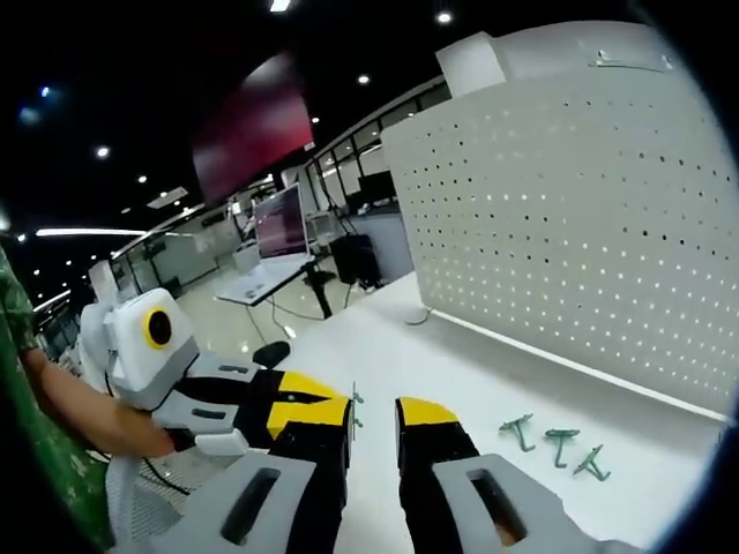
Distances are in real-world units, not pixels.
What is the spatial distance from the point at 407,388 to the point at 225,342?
3007 mm

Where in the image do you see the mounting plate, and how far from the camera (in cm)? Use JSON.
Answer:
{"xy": [577, 231], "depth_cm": 19.2}

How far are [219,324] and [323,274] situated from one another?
182.9 cm

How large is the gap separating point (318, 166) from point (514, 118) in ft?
20.204

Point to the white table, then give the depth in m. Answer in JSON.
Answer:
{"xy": [462, 374], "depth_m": 0.324}

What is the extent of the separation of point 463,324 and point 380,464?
291 millimetres

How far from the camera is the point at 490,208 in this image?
0.928ft

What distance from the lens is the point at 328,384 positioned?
383mm

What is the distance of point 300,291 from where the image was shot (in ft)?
11.208

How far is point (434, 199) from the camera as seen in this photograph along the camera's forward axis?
357 mm

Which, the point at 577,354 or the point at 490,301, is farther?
the point at 490,301

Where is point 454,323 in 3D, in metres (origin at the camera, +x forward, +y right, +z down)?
(0.441, 0.152, 0.074)

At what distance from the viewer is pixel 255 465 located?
5.1cm

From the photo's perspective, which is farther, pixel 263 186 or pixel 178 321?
pixel 263 186

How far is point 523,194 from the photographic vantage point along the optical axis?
0.233 metres

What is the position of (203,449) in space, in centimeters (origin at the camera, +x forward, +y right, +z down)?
(9.2, -10.0, 9.7)

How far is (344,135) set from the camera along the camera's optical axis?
4580mm

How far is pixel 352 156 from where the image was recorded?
4795mm

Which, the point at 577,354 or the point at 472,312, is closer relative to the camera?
the point at 577,354
